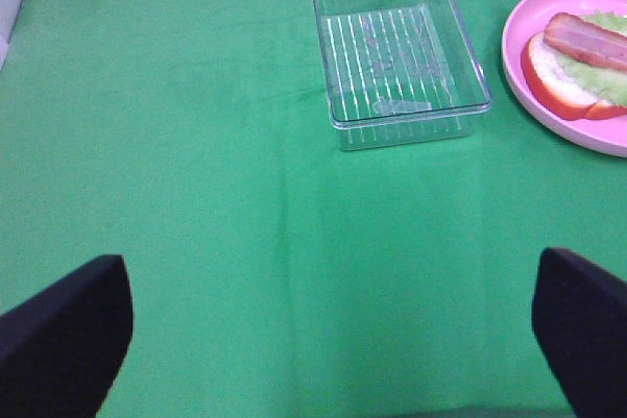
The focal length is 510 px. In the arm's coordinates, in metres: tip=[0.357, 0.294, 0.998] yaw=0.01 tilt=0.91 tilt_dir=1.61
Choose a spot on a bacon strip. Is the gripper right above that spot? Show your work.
Bacon strip: at (595, 45)
Going straight down, the gripper lands at: (338, 407)
Error right in the image: about 0.236 m
Error up in the image: about 0.295 m
Image right, in the arm's axes = (cos(yaw), sin(yaw)) = (cos(0.01), sin(0.01)) = (1.000, 0.010)
Image up, in the arm's axes = (-sin(yaw), cos(yaw)) = (-0.010, 1.000)
Move = error right * image right + error up * image up = 0.236 * (1.000, 0.010) + 0.295 * (-0.010, 1.000) = (0.233, 0.297) m
New position = tip + move = (0.357, 0.294) + (0.233, 0.297) = (0.590, 0.591) m
Length of the move = sqrt(0.233^2 + 0.297^2) = 0.377 m
Lined up (within 0.02 m)? 0.377 >= 0.02, so no
